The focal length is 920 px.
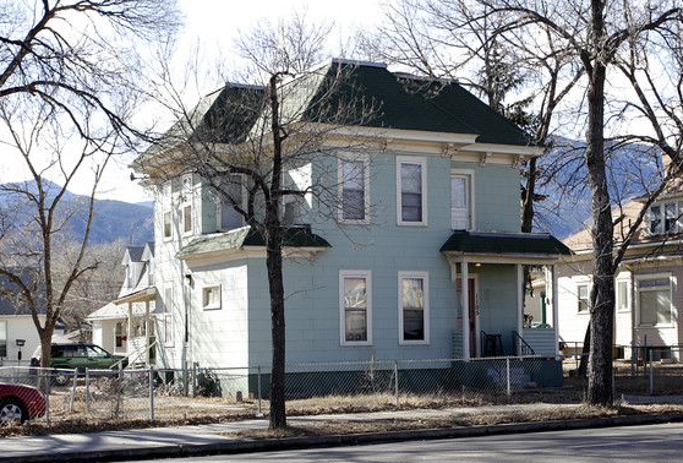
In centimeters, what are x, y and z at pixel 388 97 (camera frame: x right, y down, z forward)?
(140, -398, 2713)

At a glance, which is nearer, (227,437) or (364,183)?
(227,437)

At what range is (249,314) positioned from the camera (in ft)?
80.8

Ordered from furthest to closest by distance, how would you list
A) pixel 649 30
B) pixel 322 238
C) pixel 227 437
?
pixel 322 238 > pixel 649 30 > pixel 227 437

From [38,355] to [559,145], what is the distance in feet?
104

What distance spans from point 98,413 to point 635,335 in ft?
101

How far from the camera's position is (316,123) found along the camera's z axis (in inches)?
802

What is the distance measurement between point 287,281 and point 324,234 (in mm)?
1689

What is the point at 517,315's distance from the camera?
28.6 metres

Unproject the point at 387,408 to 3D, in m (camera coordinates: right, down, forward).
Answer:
(1.08, 4.17, 21.60)

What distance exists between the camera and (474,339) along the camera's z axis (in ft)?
92.1

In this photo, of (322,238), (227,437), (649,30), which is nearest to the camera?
(227,437)

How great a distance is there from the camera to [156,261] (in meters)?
32.1

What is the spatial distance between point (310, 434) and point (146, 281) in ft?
121

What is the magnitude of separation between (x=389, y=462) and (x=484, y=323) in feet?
50.9

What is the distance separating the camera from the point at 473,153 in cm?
2883

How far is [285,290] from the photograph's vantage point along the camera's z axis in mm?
25219

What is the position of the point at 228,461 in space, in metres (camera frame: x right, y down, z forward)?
(-1.80, 3.65, 14.62)

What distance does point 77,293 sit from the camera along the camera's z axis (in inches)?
3067

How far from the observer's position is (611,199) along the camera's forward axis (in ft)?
77.5

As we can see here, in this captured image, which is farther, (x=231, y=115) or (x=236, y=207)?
(x=231, y=115)

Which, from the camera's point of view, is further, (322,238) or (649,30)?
(322,238)

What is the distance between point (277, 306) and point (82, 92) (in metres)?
6.16
